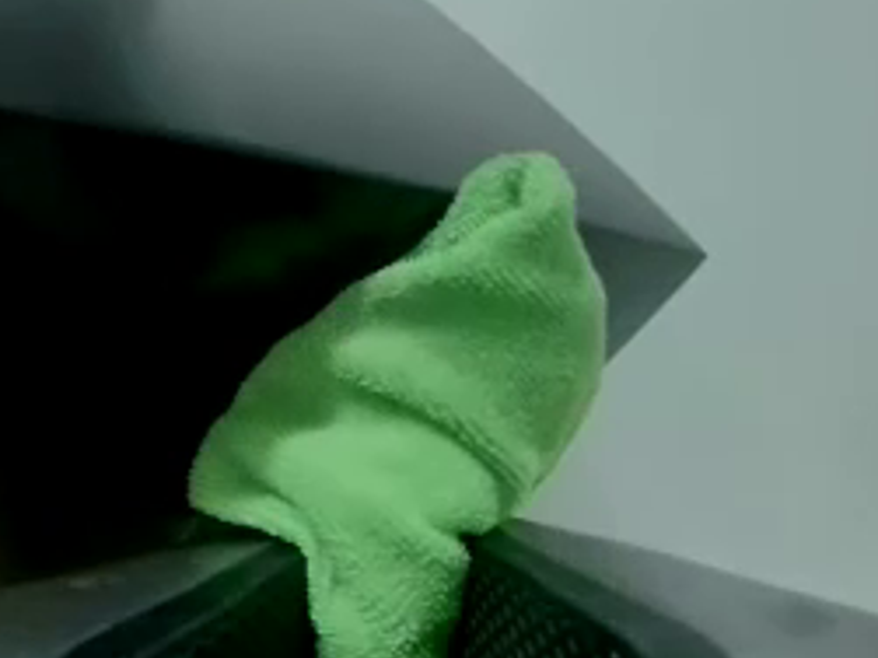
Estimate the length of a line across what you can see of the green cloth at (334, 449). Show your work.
Actual span ~ 5.3 cm
Edges: (233, 403), (493, 523)
Span in pixels = sqrt((493 - 233)**2 + (523 - 403)**2) = 286 px
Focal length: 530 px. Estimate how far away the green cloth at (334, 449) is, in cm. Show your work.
Distance = focal length * actual span / span in pixels = 530 * 5.3 / 286 = 9.8 cm
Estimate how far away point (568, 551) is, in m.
0.080
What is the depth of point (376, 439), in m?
0.090
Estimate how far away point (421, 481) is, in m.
0.087
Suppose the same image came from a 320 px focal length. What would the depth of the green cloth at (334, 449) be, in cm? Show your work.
Distance = focal length * actual span / span in pixels = 320 * 5.3 / 286 = 5.9 cm
